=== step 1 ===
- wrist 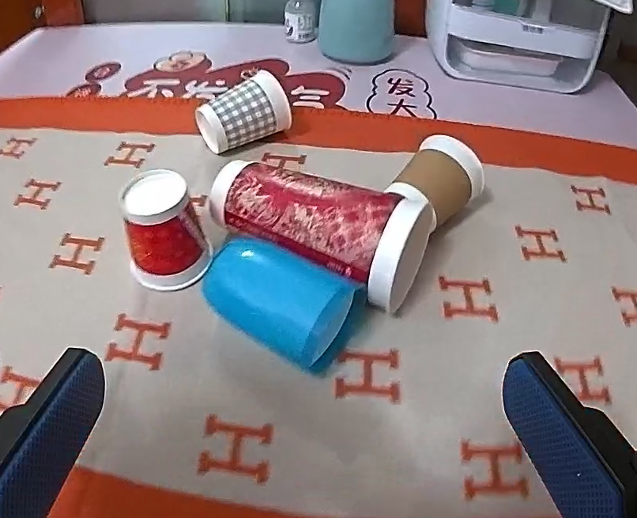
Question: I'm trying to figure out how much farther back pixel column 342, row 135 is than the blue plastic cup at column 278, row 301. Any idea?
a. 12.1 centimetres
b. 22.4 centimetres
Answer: b

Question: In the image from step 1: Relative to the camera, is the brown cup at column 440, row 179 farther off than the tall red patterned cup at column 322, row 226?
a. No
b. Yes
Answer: b

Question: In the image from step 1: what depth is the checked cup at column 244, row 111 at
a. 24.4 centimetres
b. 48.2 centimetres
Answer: b

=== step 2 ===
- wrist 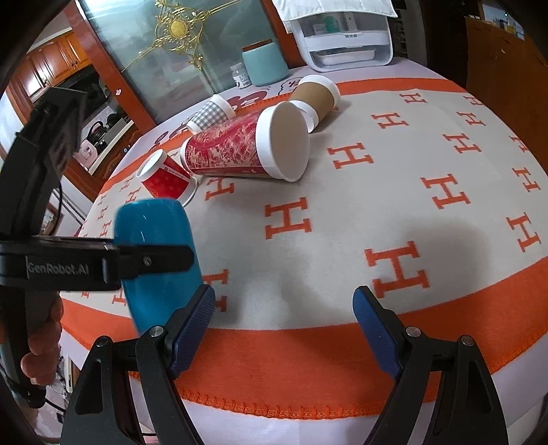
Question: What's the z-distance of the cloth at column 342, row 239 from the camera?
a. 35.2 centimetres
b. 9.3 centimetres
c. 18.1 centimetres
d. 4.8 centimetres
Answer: c

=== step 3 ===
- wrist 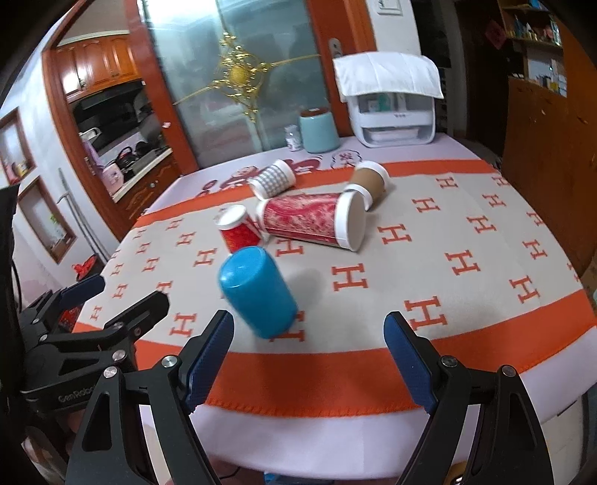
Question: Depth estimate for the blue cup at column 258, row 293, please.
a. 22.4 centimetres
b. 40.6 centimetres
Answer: a

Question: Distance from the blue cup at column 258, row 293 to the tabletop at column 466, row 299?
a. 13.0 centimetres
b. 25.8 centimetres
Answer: b

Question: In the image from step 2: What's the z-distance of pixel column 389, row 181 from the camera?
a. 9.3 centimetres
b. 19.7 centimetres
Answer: b

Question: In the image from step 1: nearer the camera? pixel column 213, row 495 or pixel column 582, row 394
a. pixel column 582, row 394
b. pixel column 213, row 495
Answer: b

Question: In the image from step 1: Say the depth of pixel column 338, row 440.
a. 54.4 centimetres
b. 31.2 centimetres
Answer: b

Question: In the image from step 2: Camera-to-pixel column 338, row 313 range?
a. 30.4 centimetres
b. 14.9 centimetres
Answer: b

